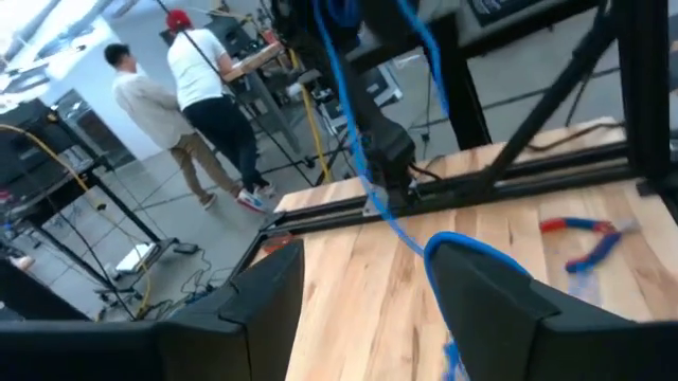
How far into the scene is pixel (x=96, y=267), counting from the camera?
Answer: 297 cm
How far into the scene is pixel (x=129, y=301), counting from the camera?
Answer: 259 cm
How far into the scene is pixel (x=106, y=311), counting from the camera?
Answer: 259 cm
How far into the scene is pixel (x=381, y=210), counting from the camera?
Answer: 67 cm
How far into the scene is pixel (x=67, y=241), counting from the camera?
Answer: 282 cm
